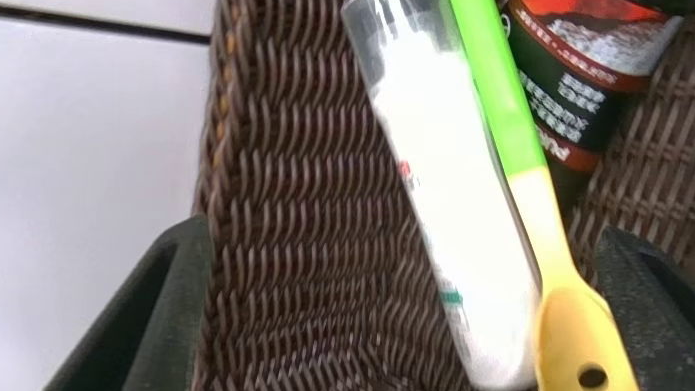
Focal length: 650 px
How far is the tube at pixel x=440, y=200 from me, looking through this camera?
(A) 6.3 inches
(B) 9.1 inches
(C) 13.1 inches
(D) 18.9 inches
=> B
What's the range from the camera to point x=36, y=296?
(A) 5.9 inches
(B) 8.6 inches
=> B
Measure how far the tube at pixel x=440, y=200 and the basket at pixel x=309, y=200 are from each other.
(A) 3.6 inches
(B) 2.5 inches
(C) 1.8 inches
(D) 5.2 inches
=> B
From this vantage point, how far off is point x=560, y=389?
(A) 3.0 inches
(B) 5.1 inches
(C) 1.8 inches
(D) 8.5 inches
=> D
